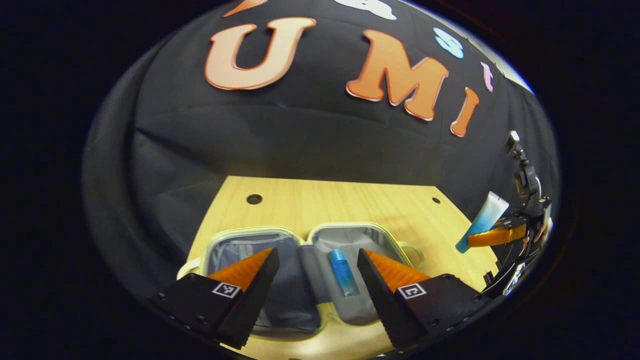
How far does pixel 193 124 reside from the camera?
36.7cm

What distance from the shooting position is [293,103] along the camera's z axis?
15.89 inches

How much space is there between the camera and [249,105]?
15.14 inches

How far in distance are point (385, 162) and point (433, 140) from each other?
26.0 centimetres

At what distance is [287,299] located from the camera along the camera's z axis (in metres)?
0.231

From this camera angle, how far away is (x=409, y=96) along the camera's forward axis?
1.269 feet

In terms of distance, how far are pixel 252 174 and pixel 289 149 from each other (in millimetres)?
195

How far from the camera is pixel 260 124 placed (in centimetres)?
43.1

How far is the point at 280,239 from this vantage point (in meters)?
0.356

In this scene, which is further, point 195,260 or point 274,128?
point 274,128

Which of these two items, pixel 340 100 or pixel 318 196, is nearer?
pixel 340 100

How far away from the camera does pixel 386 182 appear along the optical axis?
0.690 metres

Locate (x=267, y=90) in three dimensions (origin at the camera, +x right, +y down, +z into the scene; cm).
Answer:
(-14.4, -29.5, 36.1)

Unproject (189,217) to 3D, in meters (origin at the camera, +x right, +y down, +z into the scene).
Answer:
(-0.601, 0.182, 0.543)

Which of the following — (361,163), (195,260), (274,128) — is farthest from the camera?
(361,163)

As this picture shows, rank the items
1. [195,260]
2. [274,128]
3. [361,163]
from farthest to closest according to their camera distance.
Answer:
[361,163] → [274,128] → [195,260]

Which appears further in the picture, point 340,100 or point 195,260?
point 340,100

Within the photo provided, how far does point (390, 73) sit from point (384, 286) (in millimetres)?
539

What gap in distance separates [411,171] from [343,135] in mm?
400

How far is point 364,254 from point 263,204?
43.7cm

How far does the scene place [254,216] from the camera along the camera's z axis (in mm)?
455

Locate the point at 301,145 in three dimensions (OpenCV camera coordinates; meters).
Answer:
(-0.060, -0.141, 0.515)

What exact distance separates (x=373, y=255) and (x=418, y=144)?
603 millimetres
